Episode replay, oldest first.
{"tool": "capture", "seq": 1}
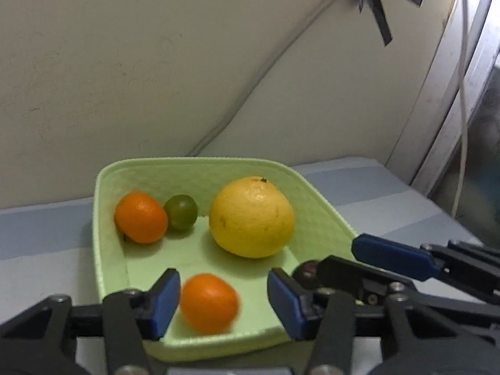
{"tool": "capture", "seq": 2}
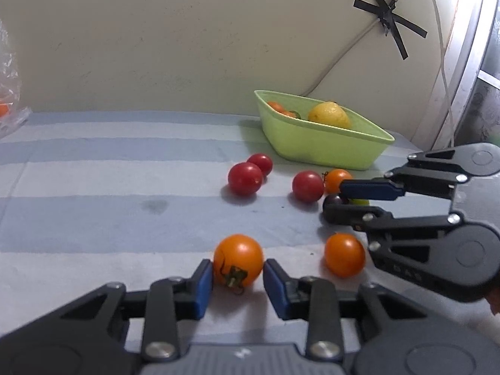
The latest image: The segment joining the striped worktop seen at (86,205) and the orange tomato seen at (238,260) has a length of 13.7 cm.
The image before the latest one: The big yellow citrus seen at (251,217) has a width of 6.3 cm.
